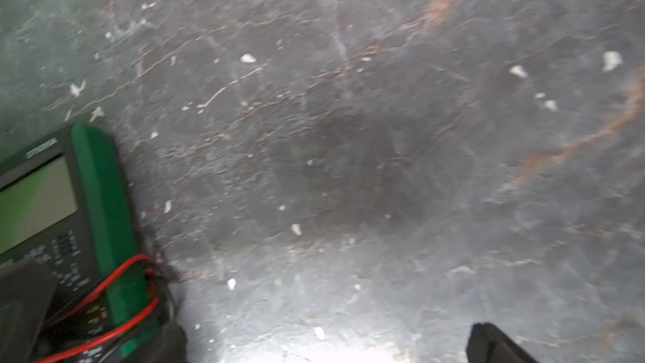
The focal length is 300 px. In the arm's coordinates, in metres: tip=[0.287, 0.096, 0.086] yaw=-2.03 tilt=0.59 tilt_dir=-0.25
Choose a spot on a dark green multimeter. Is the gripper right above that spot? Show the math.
Dark green multimeter: at (48, 204)
Spot straight below the gripper: (353, 276)
Gap right in the picture ≈ -0.172 m
Gap up in the picture ≈ 0.037 m
Picture right, in the arm's axes = (cos(yaw), sin(yaw)) = (cos(-2.03), sin(-2.03)) = (-0.443, -0.896)
Picture up, in the arm's axes = (-sin(yaw), cos(yaw)) = (0.896, -0.443)
Move = gap right · picture right + gap up · picture up = -0.172 · (-0.443, -0.896) + 0.037 · (0.896, -0.443) = (0.109, 0.138) m
New position = tip + move = (0.287, 0.096) + (0.109, 0.138) = (0.396, 0.234) m
Distance to move = √(0.109² + 0.138²) = 0.176 m
Lined up (within 0.02 m)? 0.176 ≥ 0.02, so no
